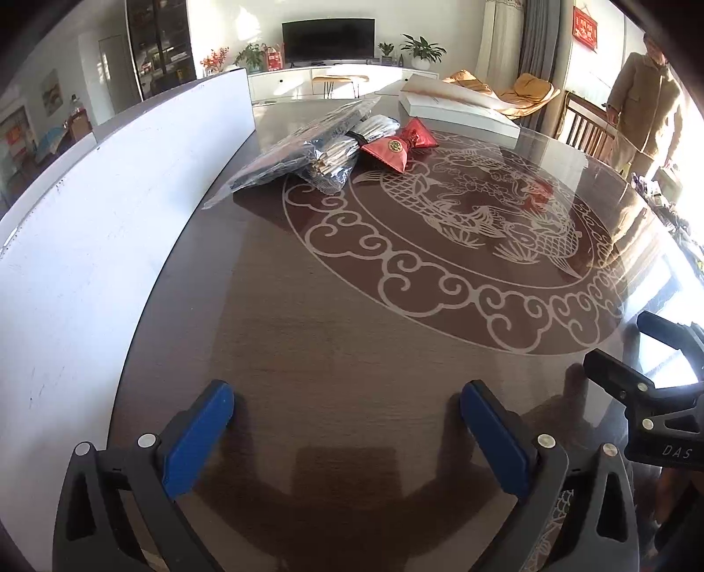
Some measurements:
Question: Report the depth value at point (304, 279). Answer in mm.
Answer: 174 mm.

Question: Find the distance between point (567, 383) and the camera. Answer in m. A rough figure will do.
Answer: 0.13 m.

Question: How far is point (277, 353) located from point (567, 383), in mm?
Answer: 186 mm.

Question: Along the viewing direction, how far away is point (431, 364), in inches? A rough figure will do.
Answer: 6 in.

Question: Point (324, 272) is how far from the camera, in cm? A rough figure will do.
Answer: 18 cm.

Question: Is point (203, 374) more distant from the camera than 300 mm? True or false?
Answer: False.

